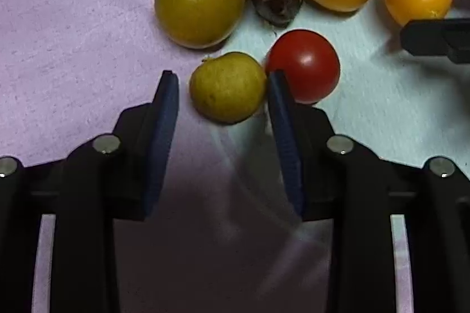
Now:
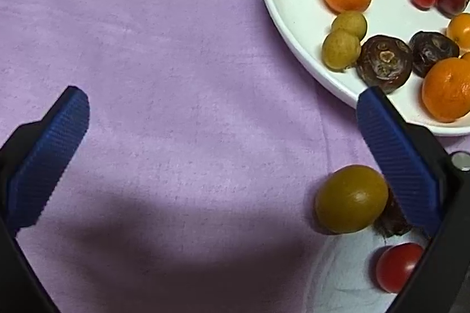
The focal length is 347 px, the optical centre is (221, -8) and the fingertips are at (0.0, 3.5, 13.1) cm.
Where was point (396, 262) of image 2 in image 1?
[288, 58]
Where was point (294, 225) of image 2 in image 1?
[156, 62]
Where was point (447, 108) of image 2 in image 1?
out of view
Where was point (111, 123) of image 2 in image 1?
out of view
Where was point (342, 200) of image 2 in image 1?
[181, 2]
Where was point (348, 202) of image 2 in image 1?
[189, 0]
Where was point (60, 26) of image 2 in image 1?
out of view
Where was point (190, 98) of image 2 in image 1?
out of view
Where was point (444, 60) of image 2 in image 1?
out of view
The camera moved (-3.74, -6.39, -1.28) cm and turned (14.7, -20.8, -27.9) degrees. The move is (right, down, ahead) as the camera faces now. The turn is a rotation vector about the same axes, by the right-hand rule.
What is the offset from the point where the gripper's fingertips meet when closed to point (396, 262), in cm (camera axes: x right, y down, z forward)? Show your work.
Same point in image 1: (288, 58)
Lens distortion: too large to triangulate
Estimated depth ≈ 12.0 cm
Right of the camera ≈ 9.0 cm
Down from the camera ≈ 13.9 cm
From the fingertips = (right, down, depth) - fingertips = (9.0, 13.9, 12.0) - (0.0, 3.5, 13.1) = (9.0, 10.4, -1.1) cm
Between the fingers? no
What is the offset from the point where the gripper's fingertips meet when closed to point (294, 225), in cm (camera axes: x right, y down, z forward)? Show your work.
Same point in image 1: (156, 62)
Lens distortion: too large to triangulate
Estimated depth ≈ 15.3 cm
Right of the camera ≈ 3.9 cm
Down from the camera ≈ 12.5 cm
From the fingertips = (right, down, depth) - fingertips = (3.9, 12.5, 15.3) - (0.0, 3.5, 13.1) = (3.9, 9.0, 2.2) cm
Between the fingers? no
